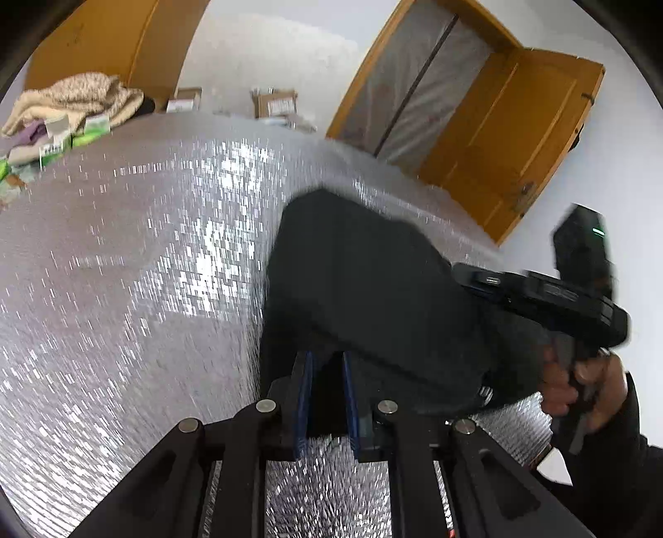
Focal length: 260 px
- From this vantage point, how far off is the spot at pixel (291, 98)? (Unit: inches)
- 39.8 inches.
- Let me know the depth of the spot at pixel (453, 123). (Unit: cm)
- 142.4 centimetres.
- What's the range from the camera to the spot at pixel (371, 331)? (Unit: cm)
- 16.3 centimetres.
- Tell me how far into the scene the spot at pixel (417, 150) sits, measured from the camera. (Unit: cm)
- 165.8 centimetres.
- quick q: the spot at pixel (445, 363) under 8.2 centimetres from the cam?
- No.
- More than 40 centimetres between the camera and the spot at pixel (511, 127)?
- Yes.
